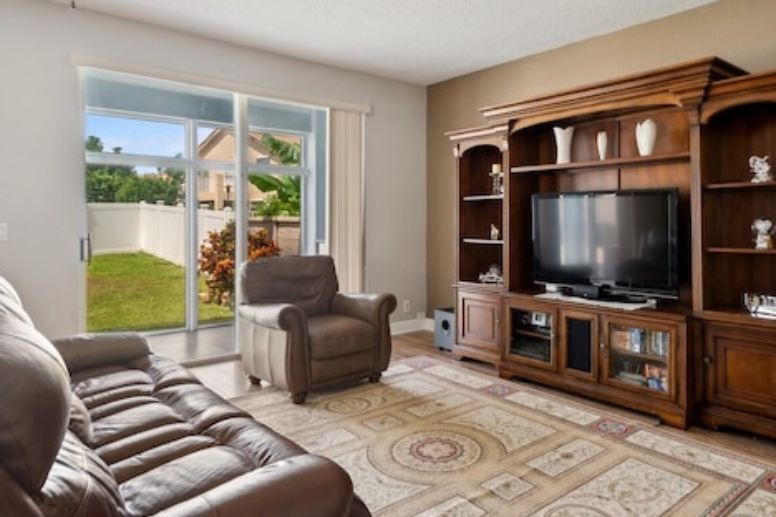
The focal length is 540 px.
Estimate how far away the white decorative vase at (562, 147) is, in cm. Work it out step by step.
Edge pixels: (564, 127), (564, 164)
True size: about 29.4 cm
Apparent size = 164 - 127 = 37 px
Distance = focal length * true size / apparent size = 540 * 29.4 / 37 = 429.1 cm
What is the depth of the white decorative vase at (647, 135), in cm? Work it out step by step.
Edge pixels: (646, 118), (646, 156)
True size: about 26.2 cm
Apparent size = 156 - 118 = 38 px
Distance = focal length * true size / apparent size = 540 * 26.2 / 38 = 372.3 cm
